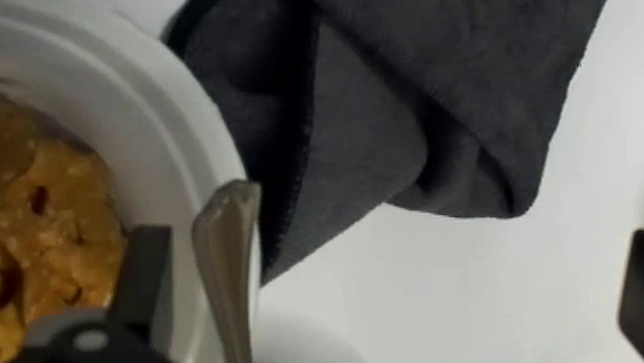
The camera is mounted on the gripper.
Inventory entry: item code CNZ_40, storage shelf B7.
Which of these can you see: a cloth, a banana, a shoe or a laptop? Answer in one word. Cloth
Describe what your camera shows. A white container holding orange-brown food is at the left, with a metal utensil handle by its rim. A dark grey cloth lies on a white surface near the top. Dark parts of my gripper show at the lower left and right edges.
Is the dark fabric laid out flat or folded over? It is loosely folded over itself.
Depth of the surface at x=46, y=149 from the viewer (millimetres)? Tell me briefly. It's roughly 205 millimetres from the lens.
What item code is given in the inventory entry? CNZ_40
What's the camera depth reading for the metal utensil @ x=225, y=267 (millimetres)? Tell me briefly. It's about 193 millimetres away.
